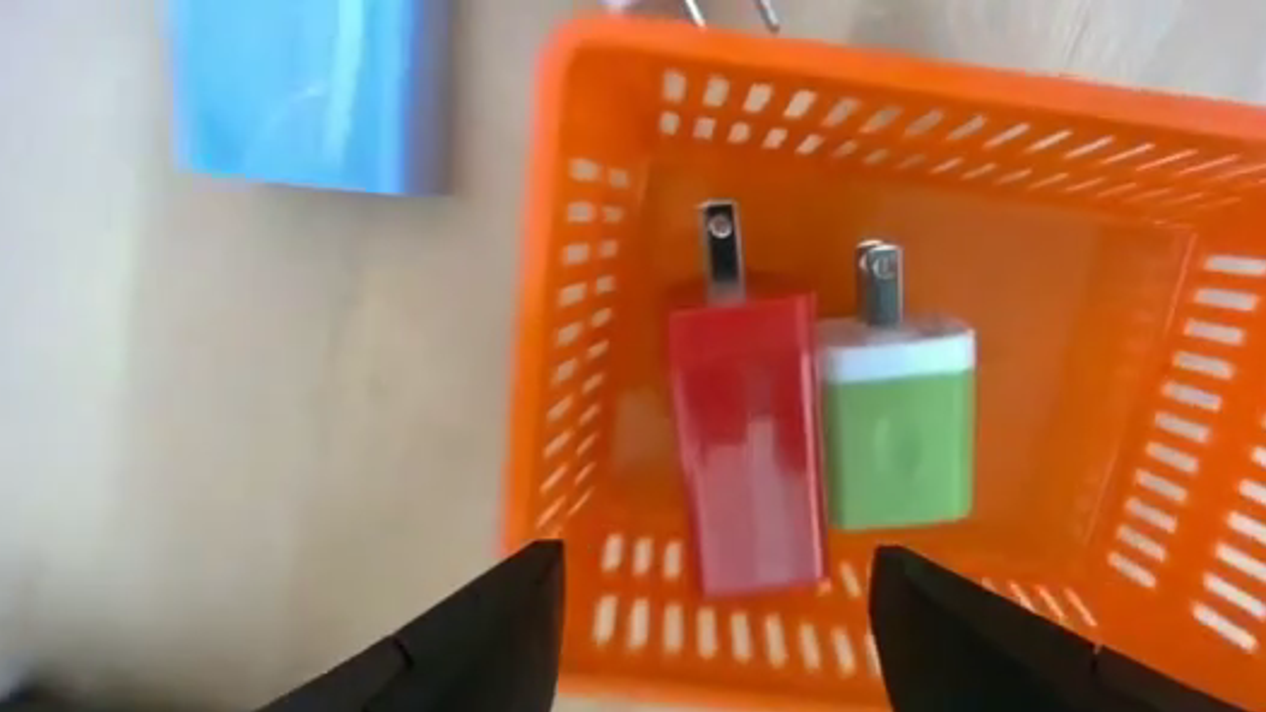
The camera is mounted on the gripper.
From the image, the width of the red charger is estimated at 26 mm.
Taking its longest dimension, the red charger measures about 60 mm.
